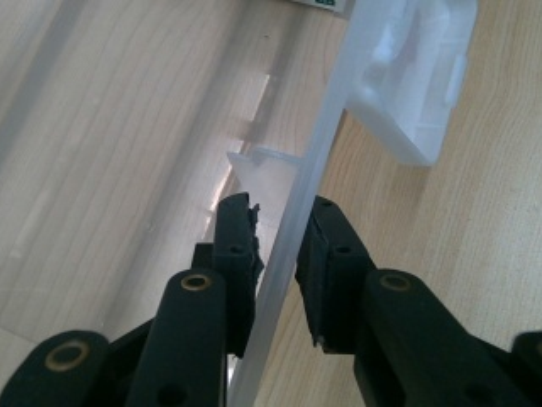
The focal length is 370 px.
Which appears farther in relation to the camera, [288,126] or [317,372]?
[288,126]

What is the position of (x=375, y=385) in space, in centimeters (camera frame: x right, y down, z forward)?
(1.9, 3.3, 6.9)

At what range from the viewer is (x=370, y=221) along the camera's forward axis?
17.7 centimetres

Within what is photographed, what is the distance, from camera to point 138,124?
0.194m

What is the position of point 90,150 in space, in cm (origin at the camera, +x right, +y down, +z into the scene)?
(-9.8, -2.9, 19.2)

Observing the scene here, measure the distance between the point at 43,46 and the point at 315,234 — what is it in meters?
0.215

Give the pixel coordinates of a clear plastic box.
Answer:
(302,194)

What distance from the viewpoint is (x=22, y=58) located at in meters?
0.207

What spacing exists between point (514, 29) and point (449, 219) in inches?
4.08

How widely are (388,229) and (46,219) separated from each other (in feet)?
0.566

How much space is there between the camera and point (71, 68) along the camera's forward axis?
0.204 metres

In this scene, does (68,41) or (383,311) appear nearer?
(383,311)

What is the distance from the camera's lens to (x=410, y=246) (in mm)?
174

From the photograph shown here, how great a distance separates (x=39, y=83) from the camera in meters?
0.202

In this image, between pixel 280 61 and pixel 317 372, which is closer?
pixel 317 372

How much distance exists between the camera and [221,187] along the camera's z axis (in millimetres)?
185

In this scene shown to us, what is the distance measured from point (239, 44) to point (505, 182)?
149 mm

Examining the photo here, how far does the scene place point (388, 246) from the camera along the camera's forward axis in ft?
0.571
